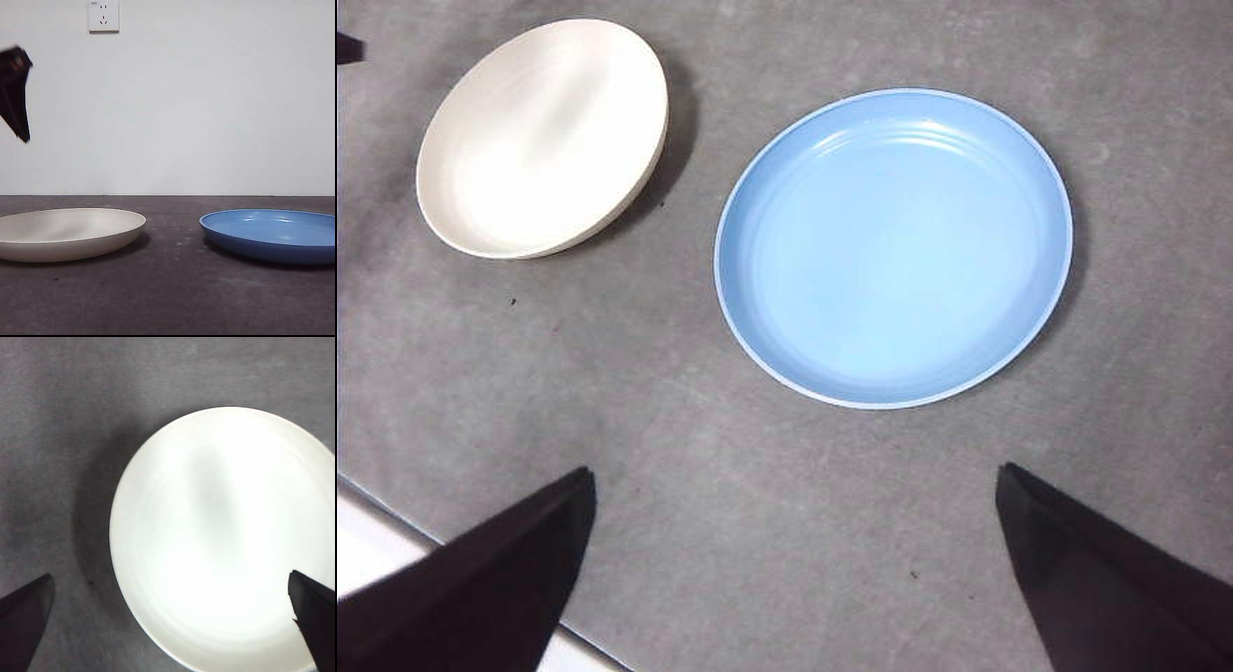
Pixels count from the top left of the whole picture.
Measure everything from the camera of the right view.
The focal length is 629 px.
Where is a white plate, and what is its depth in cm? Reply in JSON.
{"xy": [540, 133], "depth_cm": 48.0}
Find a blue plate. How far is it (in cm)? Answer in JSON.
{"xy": [897, 245], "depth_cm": 37.7}
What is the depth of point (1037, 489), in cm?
10.9
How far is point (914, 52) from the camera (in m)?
0.43
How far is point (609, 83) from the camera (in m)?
0.47
